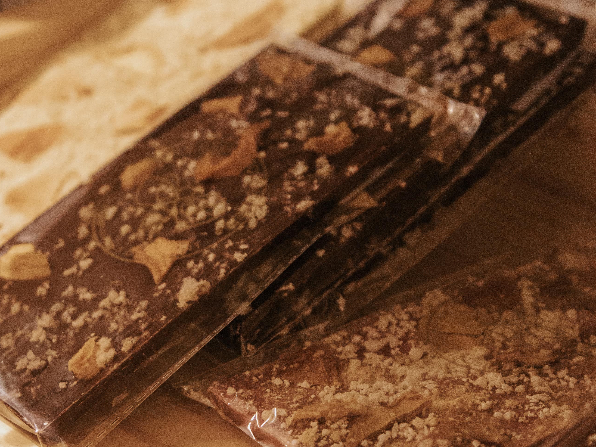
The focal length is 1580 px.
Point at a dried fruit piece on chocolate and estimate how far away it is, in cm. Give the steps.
Pixel: (386, 417)
Opposite edges: (349, 435), (428, 398)
Span in the image = sqrt((428 - 349)**2 + (435 - 398)**2) = 87 px
Real span ~ 2.2 cm
Distance from the camera = focal length * real span / span in the image = 1580 * 2.2 / 87 = 40.0 cm
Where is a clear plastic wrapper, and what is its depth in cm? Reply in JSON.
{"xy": [178, 237], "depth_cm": 43.3}
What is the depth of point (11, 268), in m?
0.447
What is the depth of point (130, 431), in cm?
42.8
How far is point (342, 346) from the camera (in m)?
0.426
